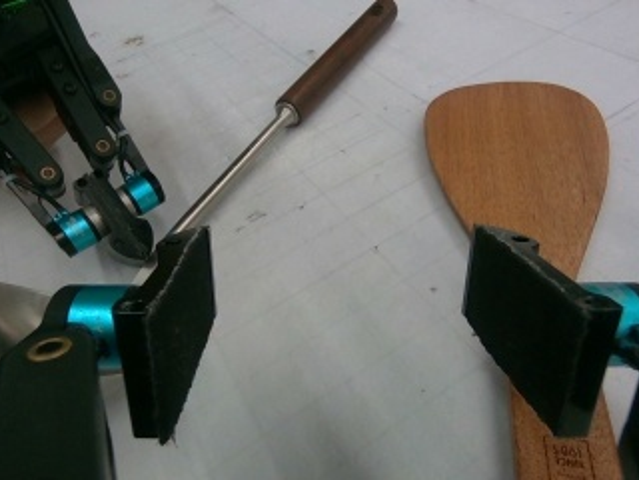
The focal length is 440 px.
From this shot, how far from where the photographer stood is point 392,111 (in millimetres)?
233

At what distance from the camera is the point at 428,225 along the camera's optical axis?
18.1cm

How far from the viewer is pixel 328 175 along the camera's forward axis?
8.16 inches

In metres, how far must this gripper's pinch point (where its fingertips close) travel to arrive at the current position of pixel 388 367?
0.05

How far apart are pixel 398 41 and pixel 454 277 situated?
0.18m

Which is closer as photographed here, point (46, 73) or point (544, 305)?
point (544, 305)

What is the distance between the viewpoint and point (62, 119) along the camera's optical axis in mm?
182

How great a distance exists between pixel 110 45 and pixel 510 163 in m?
0.32

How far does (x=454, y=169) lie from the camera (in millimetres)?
190

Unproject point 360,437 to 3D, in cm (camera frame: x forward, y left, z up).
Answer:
(13.2, -1.2, -5.9)

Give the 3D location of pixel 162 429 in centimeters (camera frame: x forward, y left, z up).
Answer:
(6.8, 2.5, -3.0)

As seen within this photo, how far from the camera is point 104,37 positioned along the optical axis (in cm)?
35.3

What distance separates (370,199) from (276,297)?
6.2 centimetres

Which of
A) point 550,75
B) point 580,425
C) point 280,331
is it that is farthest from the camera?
point 550,75

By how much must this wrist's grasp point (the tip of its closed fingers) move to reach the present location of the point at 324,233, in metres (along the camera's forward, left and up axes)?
(0.072, 0.001, 0.009)

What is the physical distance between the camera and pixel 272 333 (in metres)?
0.16

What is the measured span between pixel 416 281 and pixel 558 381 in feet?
0.30

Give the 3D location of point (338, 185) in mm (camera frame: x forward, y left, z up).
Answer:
(202, -9, 25)

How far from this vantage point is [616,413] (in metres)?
0.12

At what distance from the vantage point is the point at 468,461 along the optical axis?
0.12 metres

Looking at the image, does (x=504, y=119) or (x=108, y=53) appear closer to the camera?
(x=504, y=119)

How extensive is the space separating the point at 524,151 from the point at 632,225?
49mm

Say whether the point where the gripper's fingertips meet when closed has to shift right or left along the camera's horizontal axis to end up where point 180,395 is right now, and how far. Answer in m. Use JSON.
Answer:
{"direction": "left", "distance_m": 0.027}

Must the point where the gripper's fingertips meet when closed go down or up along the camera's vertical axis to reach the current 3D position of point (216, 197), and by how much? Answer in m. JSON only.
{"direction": "up", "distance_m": 0.027}

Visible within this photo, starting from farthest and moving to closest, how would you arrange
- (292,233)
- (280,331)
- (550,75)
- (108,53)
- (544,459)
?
(108,53) → (550,75) → (292,233) → (280,331) → (544,459)

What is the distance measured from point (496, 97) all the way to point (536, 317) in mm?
167

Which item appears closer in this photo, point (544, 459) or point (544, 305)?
point (544, 305)
